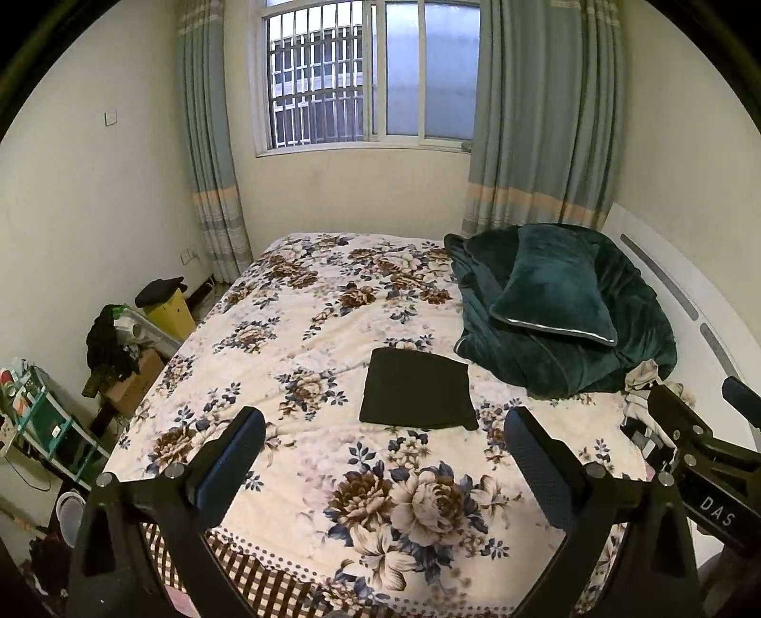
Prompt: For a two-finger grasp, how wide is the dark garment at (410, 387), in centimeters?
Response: around 25.3 centimeters

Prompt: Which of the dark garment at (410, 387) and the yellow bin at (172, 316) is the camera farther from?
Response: the yellow bin

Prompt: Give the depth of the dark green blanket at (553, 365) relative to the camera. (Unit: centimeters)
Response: around 60.0 centimeters

